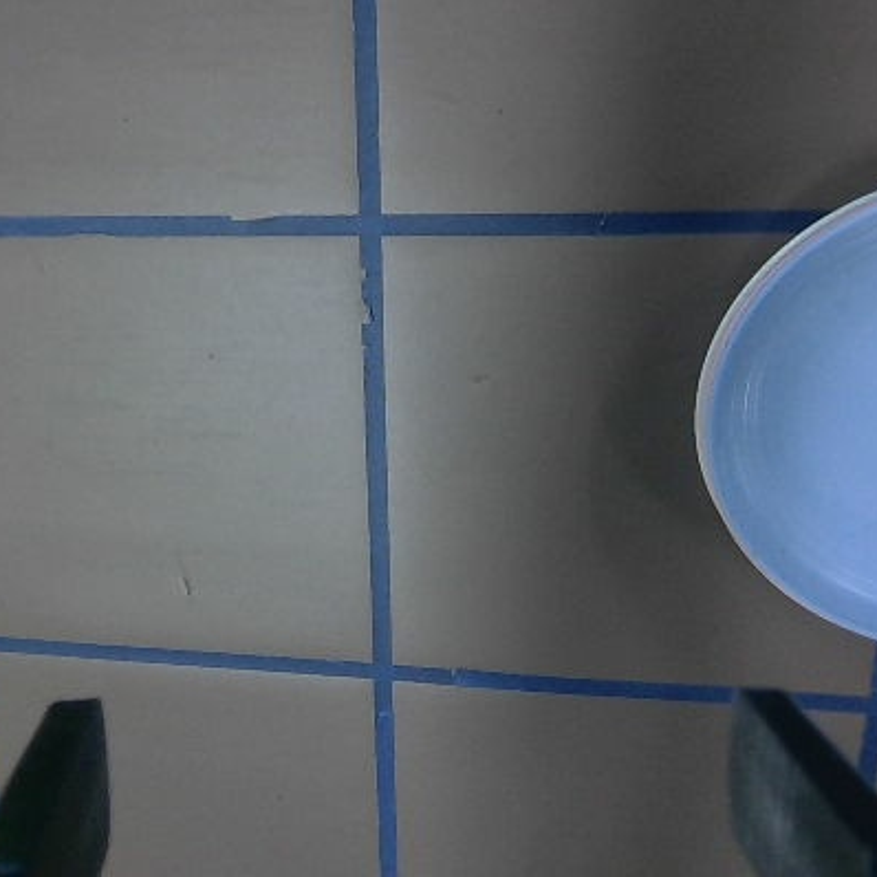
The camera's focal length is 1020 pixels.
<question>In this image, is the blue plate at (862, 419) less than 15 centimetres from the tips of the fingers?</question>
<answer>no</answer>
